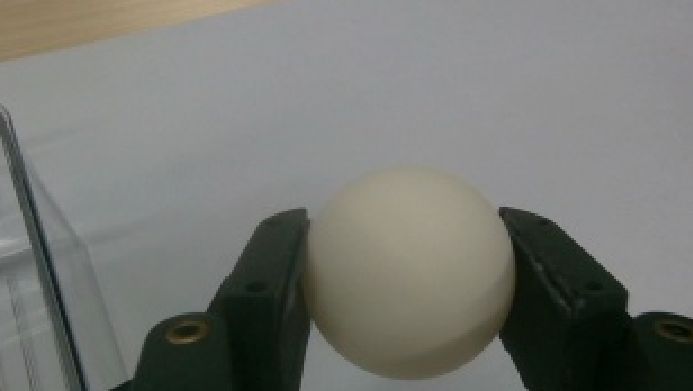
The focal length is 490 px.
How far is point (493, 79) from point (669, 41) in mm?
151

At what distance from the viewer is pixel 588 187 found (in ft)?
0.82

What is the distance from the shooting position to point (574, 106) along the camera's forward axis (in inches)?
11.27

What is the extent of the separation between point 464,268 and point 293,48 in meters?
0.24

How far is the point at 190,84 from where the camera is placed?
259 millimetres

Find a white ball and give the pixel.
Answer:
(408, 273)

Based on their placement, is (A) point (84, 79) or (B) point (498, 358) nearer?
(B) point (498, 358)

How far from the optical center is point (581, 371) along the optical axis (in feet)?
0.20

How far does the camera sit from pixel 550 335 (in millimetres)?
64

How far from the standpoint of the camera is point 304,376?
17.9 centimetres

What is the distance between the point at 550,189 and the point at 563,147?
34mm

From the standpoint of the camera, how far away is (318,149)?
0.801 ft

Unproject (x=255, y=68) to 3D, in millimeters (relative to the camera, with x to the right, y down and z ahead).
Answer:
(-50, -69, 272)

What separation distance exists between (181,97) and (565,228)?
202 mm

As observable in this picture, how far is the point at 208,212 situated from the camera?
21.5 cm

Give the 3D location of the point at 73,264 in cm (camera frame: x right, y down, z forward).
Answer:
(-10.9, 2.7, 19.4)

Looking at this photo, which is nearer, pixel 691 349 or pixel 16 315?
pixel 691 349

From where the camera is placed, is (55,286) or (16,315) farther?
(16,315)
